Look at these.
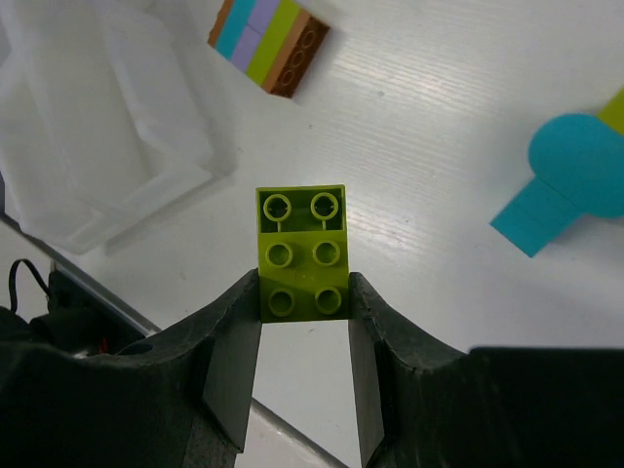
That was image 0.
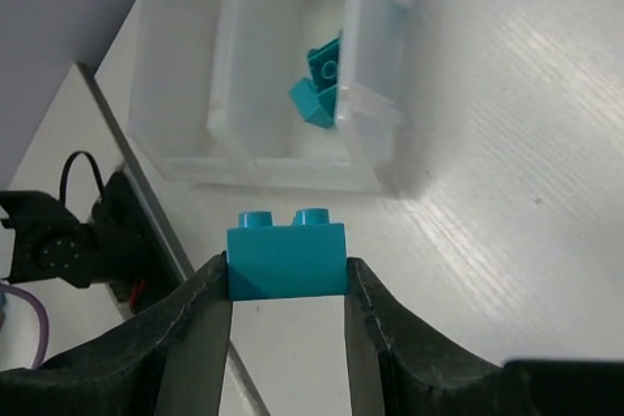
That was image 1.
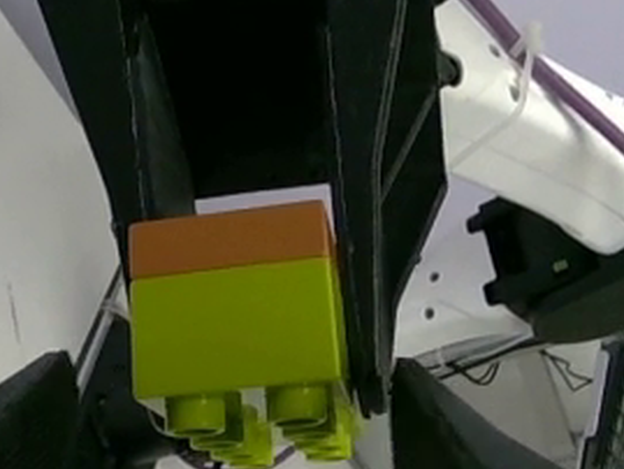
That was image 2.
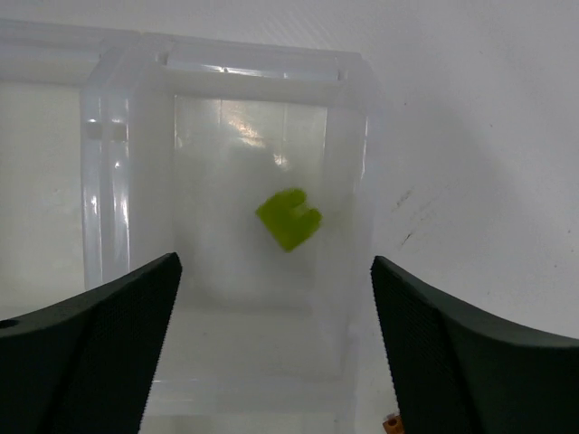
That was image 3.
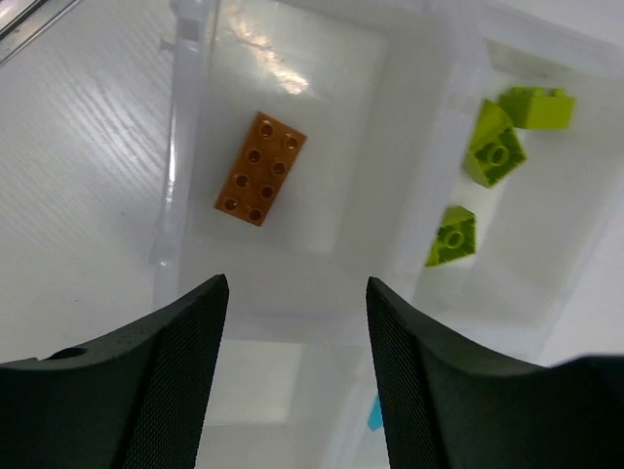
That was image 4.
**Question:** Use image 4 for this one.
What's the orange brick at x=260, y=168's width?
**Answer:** around 31mm

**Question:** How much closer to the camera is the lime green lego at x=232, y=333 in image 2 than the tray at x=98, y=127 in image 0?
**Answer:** 246mm

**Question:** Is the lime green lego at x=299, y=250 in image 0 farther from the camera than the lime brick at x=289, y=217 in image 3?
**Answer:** no

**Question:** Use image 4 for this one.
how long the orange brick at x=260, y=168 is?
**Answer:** around 63mm

